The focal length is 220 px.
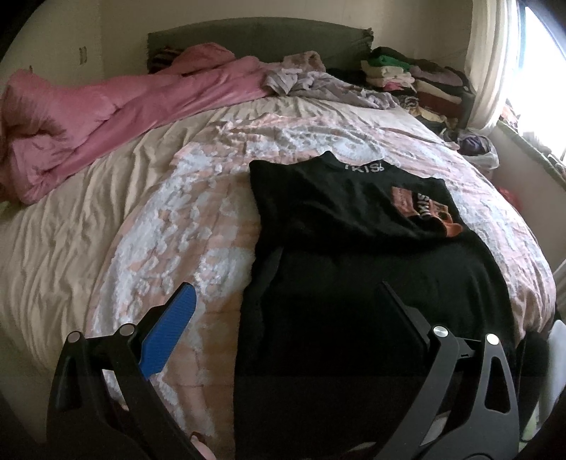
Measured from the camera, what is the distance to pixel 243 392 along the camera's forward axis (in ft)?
0.459

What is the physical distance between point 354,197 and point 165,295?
0.280 meters

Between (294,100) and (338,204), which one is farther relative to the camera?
(294,100)

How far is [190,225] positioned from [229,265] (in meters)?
0.090

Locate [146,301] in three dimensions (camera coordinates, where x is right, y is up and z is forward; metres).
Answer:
(-0.147, -0.082, 0.192)

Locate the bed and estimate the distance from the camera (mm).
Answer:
[177, 219], 287 mm

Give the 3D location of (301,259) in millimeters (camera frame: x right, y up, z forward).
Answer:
(20, -37, 233)

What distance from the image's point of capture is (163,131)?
57.6 centimetres

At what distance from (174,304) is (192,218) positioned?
0.224 meters

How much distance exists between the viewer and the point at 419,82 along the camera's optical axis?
1221 mm

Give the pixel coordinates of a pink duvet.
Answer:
[106, 103]

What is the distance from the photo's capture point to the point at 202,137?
499mm

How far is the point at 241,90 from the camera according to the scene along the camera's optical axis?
78.2cm

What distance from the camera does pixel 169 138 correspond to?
53.2 cm

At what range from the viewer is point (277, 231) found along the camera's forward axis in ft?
0.835

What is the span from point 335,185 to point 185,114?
2.132 feet

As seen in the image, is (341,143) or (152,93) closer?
(341,143)

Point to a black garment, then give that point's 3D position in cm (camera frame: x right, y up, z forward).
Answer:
(354,269), at (7.9, -4.8, 22.7)

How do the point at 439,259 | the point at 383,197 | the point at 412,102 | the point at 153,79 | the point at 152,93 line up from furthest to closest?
the point at 412,102, the point at 153,79, the point at 152,93, the point at 383,197, the point at 439,259

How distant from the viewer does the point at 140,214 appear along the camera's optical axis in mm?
283
